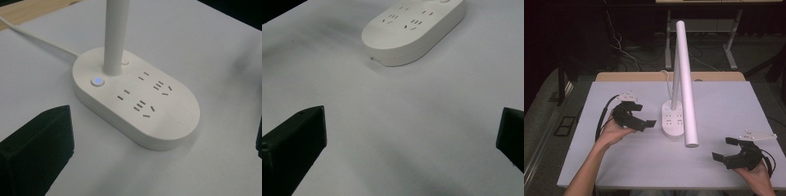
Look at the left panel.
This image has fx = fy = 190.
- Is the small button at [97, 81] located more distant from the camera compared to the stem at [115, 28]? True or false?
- true
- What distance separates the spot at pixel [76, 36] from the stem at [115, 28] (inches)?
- around 6.5 inches
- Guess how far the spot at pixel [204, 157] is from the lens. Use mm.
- around 232 millimetres
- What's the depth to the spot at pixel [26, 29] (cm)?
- around 33.5 centimetres
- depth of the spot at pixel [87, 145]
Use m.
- around 0.223 metres
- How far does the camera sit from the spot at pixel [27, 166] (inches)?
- around 2.5 inches
